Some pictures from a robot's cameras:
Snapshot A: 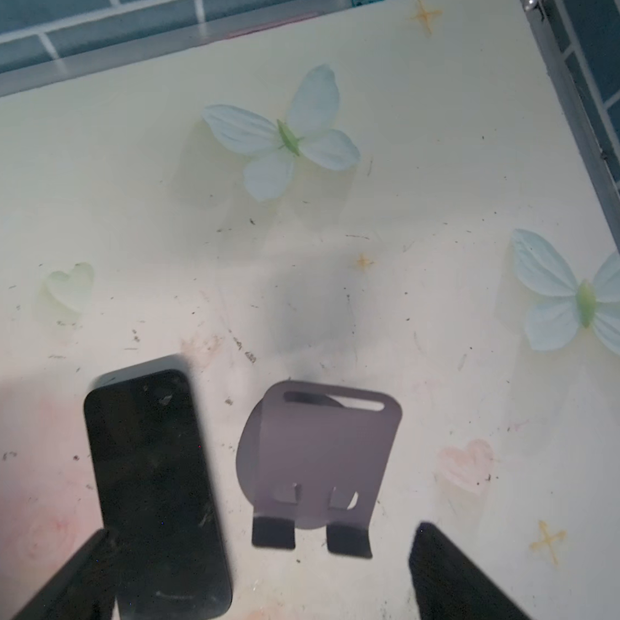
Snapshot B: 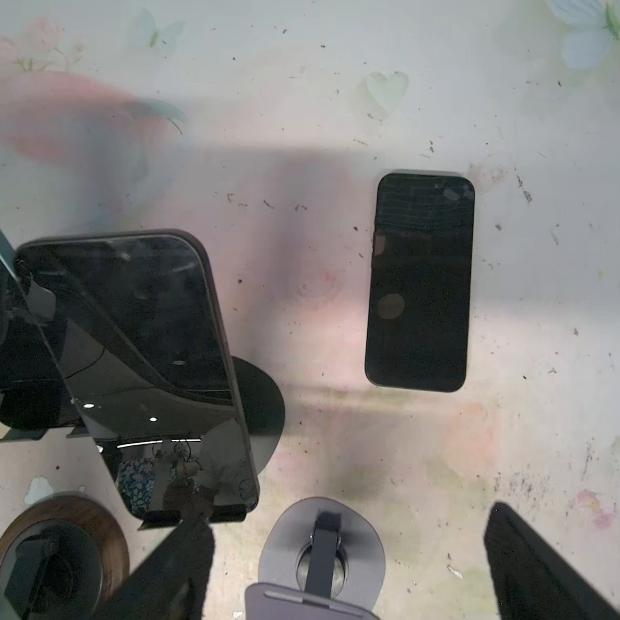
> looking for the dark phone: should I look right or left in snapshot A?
left
